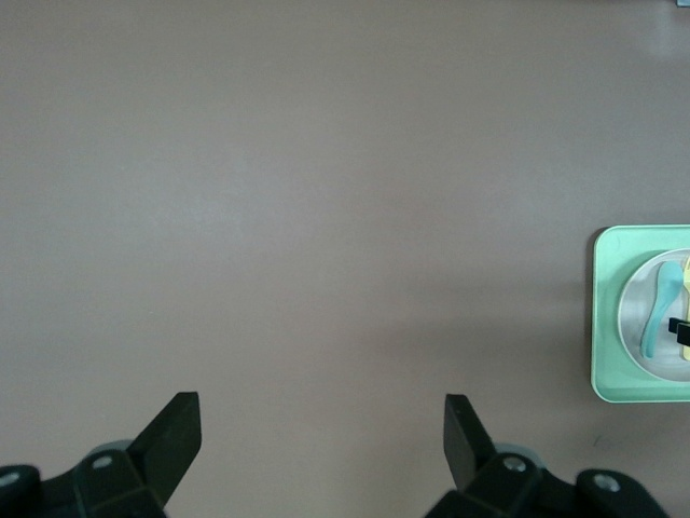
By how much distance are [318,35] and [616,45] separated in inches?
17.08

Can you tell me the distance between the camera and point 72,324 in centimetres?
61.5

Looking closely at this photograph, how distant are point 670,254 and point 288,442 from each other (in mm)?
630

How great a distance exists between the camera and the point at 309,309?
2.026ft

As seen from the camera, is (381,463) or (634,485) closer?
(634,485)

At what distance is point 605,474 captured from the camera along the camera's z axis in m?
0.10

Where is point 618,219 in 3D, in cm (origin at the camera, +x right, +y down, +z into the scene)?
(40.2, -6.5, 61.6)

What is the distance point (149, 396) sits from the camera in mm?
622

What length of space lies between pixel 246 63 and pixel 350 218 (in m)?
0.27

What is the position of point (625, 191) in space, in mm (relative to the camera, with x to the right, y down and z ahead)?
(412, -107, 615)

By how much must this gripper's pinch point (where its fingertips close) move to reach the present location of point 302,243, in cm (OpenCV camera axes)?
(-5.7, -9.2, 44.9)

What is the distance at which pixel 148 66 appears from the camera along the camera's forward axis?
0.60 meters

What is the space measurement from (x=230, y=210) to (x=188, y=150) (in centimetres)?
10.6

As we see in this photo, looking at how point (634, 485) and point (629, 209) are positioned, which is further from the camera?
point (629, 209)

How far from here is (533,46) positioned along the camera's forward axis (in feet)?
1.98

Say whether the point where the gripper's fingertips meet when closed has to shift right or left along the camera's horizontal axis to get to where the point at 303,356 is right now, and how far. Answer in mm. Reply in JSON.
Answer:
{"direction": "left", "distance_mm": 56}

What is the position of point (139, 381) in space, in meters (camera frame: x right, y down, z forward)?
(-0.312, 0.176, 0.620)

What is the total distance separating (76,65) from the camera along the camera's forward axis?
59.7 centimetres

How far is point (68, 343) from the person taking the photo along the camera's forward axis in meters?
0.62

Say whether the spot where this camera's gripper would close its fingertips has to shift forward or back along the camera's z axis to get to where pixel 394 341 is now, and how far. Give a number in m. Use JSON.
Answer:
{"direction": "forward", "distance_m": 0.456}

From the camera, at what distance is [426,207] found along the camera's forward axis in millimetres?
613

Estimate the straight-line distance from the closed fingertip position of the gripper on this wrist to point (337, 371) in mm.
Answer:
468

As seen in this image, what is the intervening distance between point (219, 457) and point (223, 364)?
143 mm

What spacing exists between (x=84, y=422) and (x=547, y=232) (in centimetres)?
74.7
